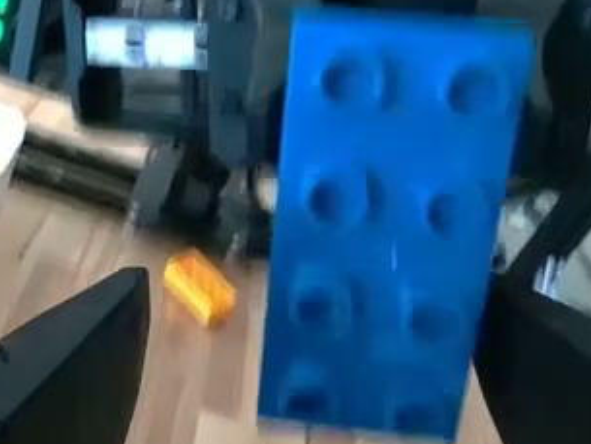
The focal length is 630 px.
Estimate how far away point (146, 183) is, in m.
0.65
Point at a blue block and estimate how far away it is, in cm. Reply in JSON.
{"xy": [349, 264], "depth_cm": 8.0}
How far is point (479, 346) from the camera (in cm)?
9.9
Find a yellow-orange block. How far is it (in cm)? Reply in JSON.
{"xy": [194, 282], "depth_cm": 56.6}
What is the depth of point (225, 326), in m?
0.56
